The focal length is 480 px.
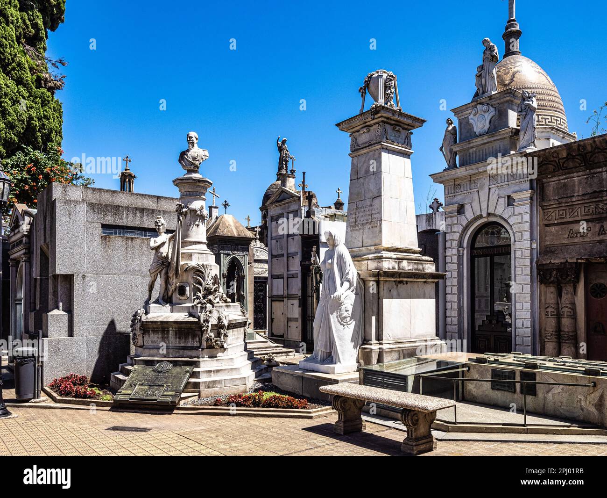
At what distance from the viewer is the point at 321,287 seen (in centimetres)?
981

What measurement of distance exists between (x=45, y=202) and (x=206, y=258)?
5809 millimetres

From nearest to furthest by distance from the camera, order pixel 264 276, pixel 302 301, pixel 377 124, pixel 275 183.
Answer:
pixel 377 124 → pixel 302 301 → pixel 264 276 → pixel 275 183

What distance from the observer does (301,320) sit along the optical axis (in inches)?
827

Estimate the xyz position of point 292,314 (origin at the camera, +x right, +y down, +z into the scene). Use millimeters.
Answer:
(-495, 2973, 21625)

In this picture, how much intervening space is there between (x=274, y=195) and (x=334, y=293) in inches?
571

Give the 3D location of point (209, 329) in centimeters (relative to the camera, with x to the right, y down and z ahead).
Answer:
(-209, 180, 1066)

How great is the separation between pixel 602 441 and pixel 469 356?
4013 mm

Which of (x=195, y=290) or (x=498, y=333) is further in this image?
(x=498, y=333)

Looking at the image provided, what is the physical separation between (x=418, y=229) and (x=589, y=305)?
7.31 meters

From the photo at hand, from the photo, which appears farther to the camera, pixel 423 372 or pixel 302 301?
pixel 302 301

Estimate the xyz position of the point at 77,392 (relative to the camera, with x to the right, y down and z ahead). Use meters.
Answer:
(-4.99, 3.15, 10.57)

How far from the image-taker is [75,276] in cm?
1297

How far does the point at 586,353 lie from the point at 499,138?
697cm

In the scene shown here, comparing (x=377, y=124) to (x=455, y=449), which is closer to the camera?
(x=455, y=449)

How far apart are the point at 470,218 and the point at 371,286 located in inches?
295

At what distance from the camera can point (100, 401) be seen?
9.98m

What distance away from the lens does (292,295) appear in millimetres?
21609

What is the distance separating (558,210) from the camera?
13.6 meters

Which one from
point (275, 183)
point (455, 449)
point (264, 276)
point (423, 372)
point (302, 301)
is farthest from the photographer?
point (275, 183)

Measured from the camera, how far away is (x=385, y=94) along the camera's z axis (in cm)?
1092

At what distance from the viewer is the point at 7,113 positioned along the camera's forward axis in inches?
880

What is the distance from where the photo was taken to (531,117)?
14.6 m
